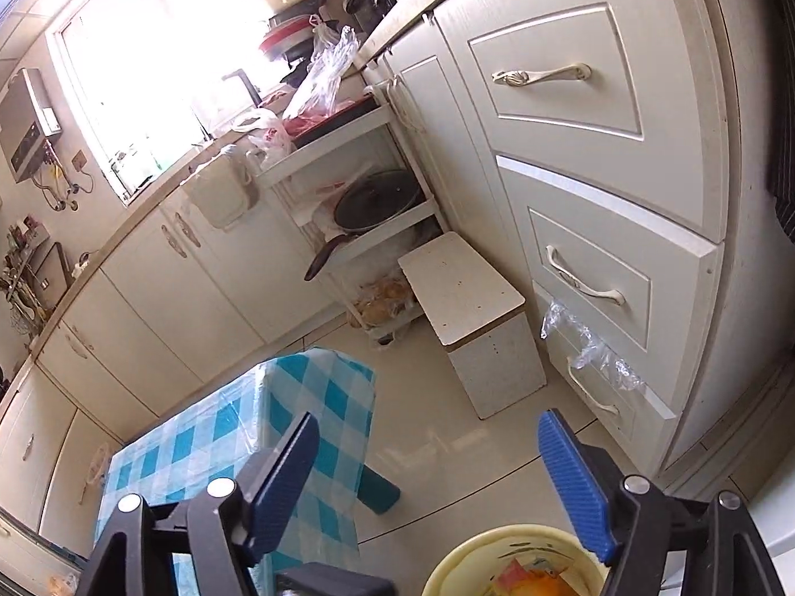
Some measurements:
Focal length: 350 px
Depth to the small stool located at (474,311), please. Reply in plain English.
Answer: The small stool located at (474,311) sits about 624 millimetres away.
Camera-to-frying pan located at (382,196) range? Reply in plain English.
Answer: About 904 millimetres from the camera.
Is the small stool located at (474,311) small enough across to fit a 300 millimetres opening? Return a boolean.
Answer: true
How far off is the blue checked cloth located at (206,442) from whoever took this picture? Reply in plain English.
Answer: It's about 390 millimetres away.
